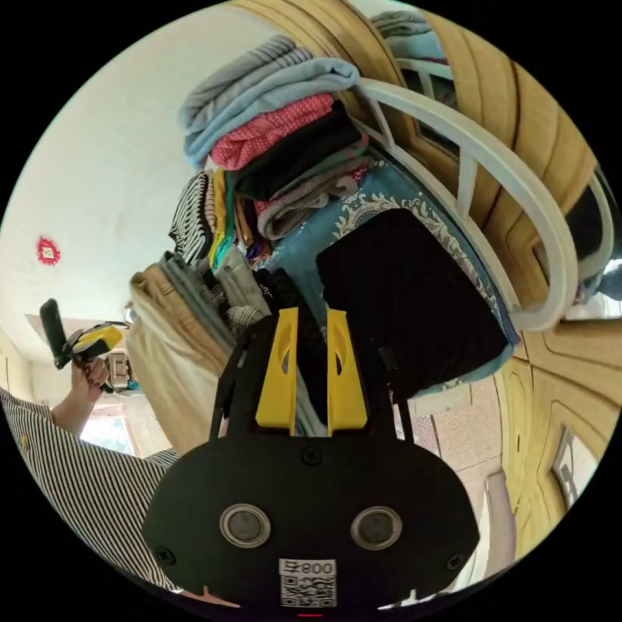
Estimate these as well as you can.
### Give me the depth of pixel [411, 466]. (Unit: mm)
About 40 mm.

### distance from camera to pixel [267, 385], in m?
The depth is 0.072 m.

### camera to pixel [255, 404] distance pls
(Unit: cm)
6.5 cm or so.

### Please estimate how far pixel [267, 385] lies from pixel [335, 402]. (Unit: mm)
About 29 mm.

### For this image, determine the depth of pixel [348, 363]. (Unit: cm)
8.2 cm from the camera.

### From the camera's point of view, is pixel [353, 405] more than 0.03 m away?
yep

